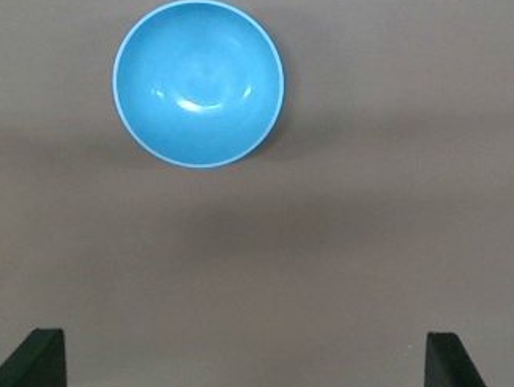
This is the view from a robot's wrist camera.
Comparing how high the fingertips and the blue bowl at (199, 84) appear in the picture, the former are lower.
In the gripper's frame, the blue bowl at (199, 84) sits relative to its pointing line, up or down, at 56 mm up.
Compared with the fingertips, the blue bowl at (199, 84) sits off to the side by 65 mm left.
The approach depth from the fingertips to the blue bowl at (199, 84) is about 362 mm.
